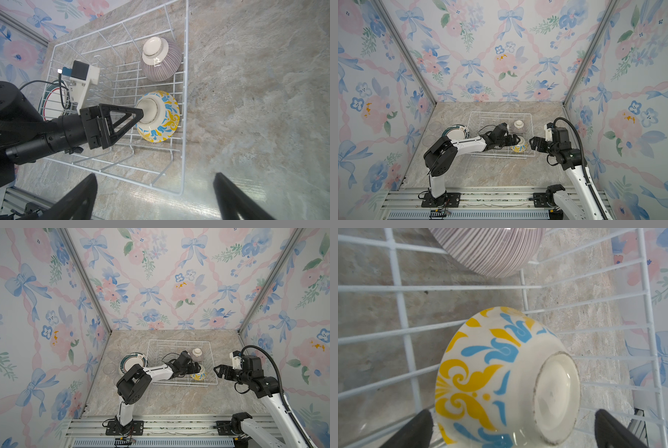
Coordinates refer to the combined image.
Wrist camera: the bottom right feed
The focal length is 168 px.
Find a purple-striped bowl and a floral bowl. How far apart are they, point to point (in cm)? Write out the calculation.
Purple-striped bowl: pixel (480, 234), depth ~ 10.5 cm
Floral bowl: pixel (485, 389), depth ~ 9.8 cm
Gap in the image plane ~ 8.8 cm
Depth gap = 10.5 - 9.8 = 0.7 cm
Distance = sqrt(gap in the image plane**2 + depth gap**2) = sqrt(8.8**2 + 0.7**2) = 8.8 cm
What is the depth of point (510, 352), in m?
0.103
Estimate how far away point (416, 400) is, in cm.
12.7
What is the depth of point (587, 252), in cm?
32.7
